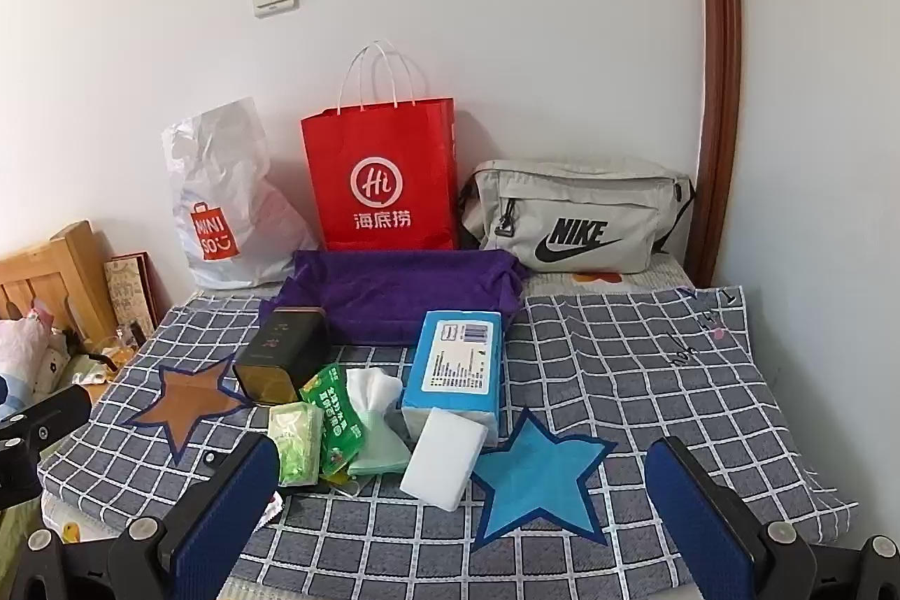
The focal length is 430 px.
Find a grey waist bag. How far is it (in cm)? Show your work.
Position in the image: (564, 217)
Edges: (576, 163), (576, 271)
Size in pixels = 271 - 163 = 108 px
Physical size ≈ 17.5 cm
Depth = focal length * physical size / size in pixels = 430 * 17.5 / 108 = 69.7 cm
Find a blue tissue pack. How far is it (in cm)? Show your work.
Position in the image: (455, 373)
Edges: (409, 374), (500, 378)
Size in pixels = sqrt((500 - 409)^2 + (378 - 374)^2) = 91 px
Physical size ≈ 9.0 cm
Depth = focal length * physical size / size in pixels = 430 * 9.0 / 91 = 42.5 cm
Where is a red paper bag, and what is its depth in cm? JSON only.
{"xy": [382, 161], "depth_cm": 63.3}
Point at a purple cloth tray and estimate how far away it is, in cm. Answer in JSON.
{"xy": [377, 296], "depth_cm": 65.1}
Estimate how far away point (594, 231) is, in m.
0.65
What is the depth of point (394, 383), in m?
0.41
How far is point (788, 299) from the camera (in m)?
0.53
